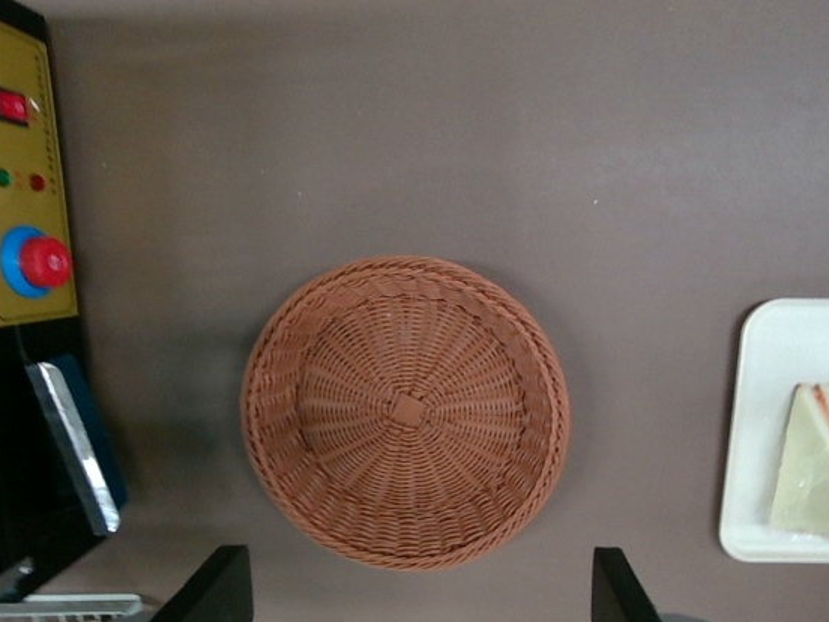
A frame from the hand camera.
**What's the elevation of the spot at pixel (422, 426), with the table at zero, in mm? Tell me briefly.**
It's 15 mm up.

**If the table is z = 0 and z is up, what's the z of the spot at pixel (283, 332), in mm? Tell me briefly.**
It's 48 mm up.

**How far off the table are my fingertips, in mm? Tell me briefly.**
I'd estimate 399 mm.

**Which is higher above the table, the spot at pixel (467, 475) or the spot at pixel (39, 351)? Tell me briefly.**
It's the spot at pixel (39, 351).

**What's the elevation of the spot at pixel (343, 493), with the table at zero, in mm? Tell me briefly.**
It's 17 mm up.

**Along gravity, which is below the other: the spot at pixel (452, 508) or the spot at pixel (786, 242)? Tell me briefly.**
The spot at pixel (786, 242) is lower.

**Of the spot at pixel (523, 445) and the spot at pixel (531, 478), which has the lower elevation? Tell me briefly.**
It's the spot at pixel (523, 445).

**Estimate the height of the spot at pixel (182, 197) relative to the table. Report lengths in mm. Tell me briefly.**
Its height is 0 mm.

